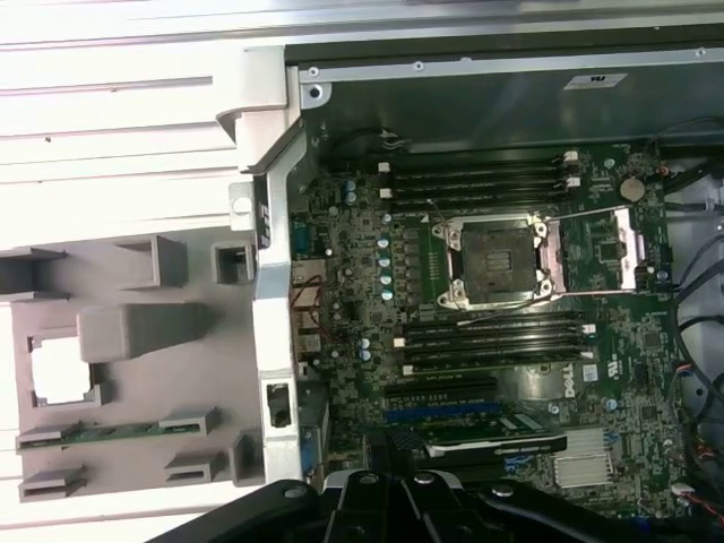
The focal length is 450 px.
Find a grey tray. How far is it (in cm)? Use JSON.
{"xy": [126, 328], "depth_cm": 22.8}
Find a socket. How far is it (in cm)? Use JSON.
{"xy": [493, 263], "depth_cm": 36.0}
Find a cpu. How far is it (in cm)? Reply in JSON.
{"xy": [55, 368], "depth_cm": 34.7}
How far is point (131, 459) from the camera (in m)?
0.360
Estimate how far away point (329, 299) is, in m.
0.358
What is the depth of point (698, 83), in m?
0.254
